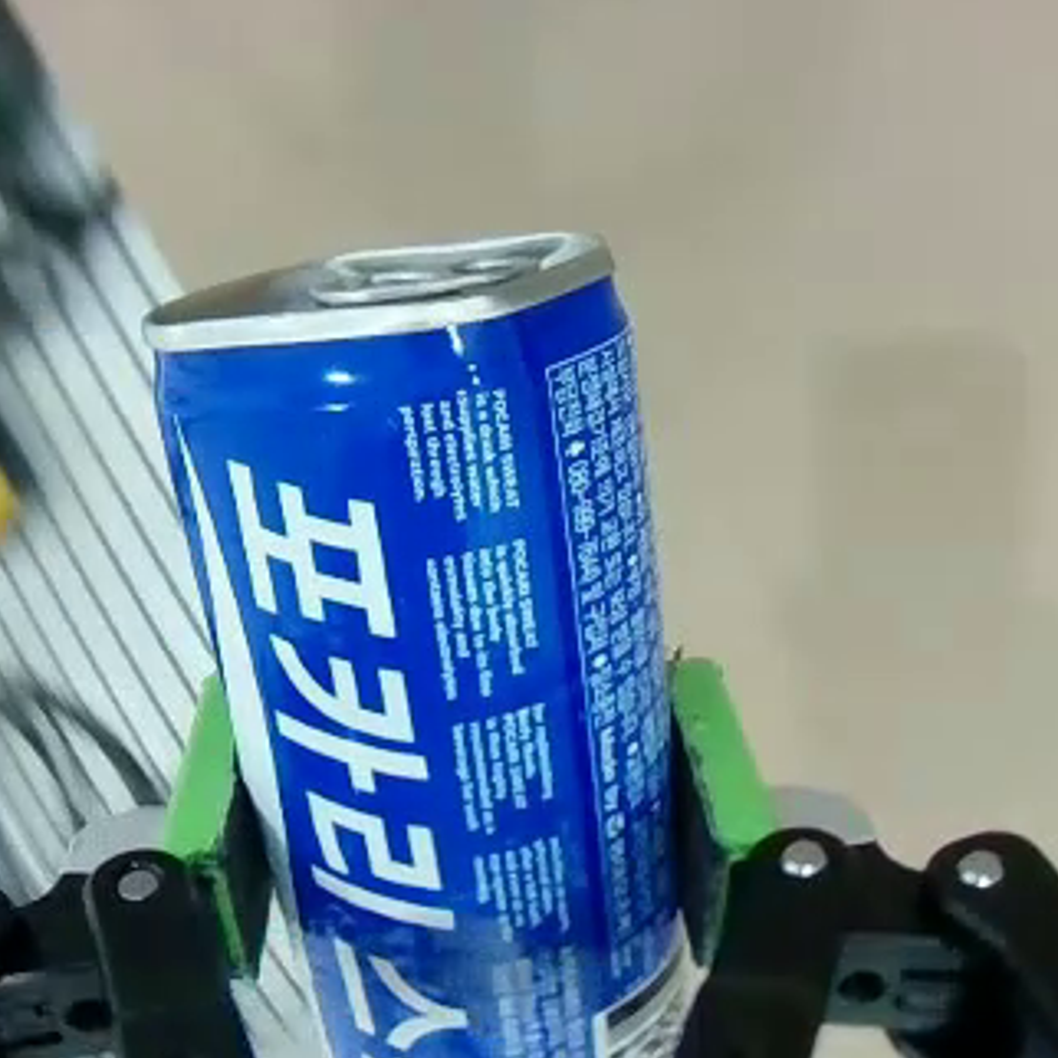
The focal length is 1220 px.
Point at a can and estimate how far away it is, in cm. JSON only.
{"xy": [402, 425], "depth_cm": 10.0}
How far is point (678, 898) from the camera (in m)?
0.12
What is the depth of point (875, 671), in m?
0.30
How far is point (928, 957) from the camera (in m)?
0.10
